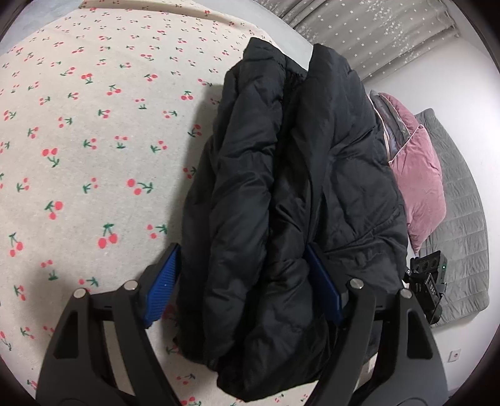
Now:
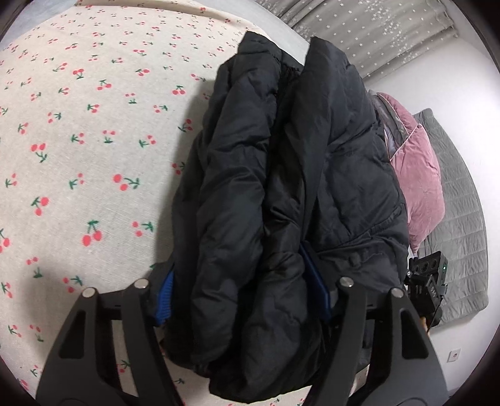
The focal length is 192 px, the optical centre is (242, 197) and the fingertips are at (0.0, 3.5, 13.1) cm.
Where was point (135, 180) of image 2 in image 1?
[148, 184]
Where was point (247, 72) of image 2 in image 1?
[253, 80]
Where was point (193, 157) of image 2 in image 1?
[204, 162]
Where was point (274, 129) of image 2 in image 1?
[281, 134]
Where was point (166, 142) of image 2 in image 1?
[177, 147]
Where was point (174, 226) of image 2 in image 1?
[186, 228]
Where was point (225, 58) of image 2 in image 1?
[230, 64]
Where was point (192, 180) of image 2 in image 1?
[203, 185]
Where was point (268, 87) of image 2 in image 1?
[273, 94]
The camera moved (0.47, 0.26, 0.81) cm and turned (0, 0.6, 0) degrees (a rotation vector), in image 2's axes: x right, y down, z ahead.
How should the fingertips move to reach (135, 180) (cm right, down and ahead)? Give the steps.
Same point in image 1: (148, 184)
Lens distortion: too large to triangulate
Estimated depth ≈ 11.4 cm
Right of the camera ≈ -7.2 cm
Down from the camera ≈ -1.1 cm
From the fingertips = (right, down, depth) - fingertips = (-7.2, -1.1, 11.4) - (0.0, 3.5, 13.1) = (-7.2, -4.6, -1.7) cm
Would closing now pinch that exact spot? no
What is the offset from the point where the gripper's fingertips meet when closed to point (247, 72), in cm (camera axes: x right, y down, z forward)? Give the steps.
Same point in image 1: (253, 80)
Lens distortion: too large to triangulate
Estimated depth ≈ 11.6 cm
Right of the camera ≈ 0.3 cm
Down from the camera ≈ -8.9 cm
From the fingertips = (right, down, depth) - fingertips = (0.3, -8.9, 11.6) - (0.0, 3.5, 13.1) = (0.3, -12.4, -1.5) cm
Would closing now pinch that exact spot? no
